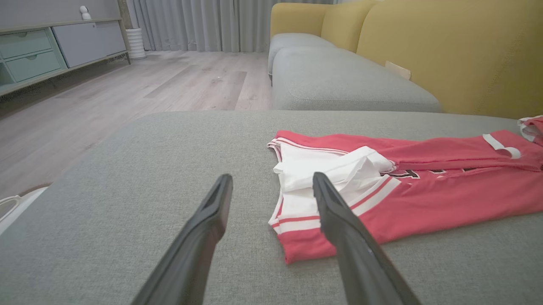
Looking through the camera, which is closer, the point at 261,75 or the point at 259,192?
the point at 259,192

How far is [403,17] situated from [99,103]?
1.988 m

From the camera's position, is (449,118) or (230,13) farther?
(230,13)

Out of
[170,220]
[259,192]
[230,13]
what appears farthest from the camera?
[230,13]

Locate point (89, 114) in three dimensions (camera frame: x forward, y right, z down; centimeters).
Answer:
(131.6, -119.1, -31.0)

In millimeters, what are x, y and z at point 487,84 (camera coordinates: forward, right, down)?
(587, 651, -233)

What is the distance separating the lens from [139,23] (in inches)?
125.52

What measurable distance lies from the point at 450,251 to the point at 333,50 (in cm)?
137.8

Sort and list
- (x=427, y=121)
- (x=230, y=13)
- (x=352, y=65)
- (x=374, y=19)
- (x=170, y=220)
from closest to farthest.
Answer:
(x=170, y=220), (x=427, y=121), (x=352, y=65), (x=374, y=19), (x=230, y=13)

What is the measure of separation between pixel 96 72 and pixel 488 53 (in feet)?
10.054

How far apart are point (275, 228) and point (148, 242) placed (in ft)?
0.411

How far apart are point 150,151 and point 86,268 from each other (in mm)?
185

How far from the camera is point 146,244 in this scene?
7.77 inches

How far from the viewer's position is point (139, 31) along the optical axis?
2.644m

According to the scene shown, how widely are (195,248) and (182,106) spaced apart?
61.26 inches

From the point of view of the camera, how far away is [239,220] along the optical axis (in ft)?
0.717

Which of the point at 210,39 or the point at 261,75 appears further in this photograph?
the point at 210,39

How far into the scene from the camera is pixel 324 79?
29.15 inches

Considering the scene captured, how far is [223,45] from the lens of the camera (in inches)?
134.45

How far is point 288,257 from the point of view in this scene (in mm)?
180

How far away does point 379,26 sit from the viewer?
1194 millimetres

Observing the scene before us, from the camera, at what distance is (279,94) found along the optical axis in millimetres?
814

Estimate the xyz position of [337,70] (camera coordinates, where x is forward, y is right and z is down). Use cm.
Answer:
(83.5, 27.0, -36.8)
